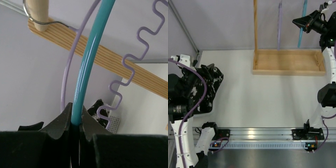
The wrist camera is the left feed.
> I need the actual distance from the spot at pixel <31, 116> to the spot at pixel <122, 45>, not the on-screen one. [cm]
73cm.
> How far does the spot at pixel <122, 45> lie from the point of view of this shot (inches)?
30in.
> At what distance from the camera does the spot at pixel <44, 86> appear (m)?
0.90m.
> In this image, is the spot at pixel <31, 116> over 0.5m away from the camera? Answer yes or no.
Yes.
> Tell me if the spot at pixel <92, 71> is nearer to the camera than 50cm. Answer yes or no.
No.
